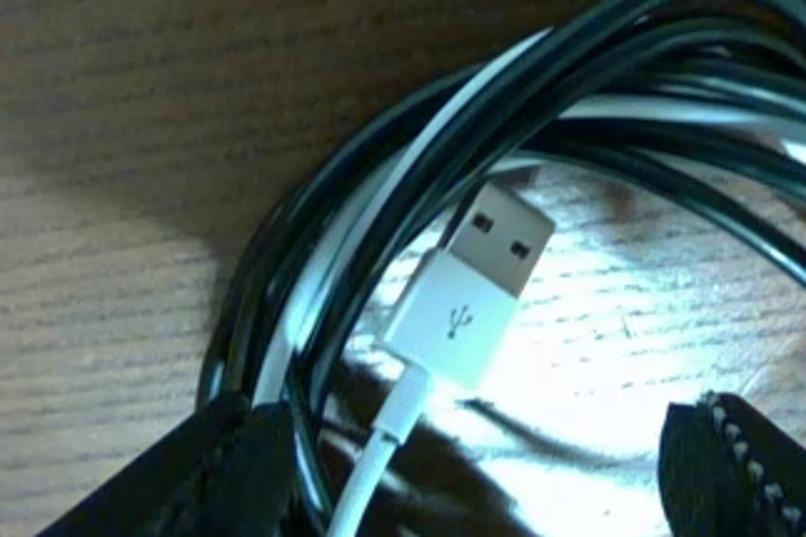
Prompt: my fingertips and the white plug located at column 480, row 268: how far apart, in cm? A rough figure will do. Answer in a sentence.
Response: The gap between the jaw tips and the white plug located at column 480, row 268 is about 2 centimetres.

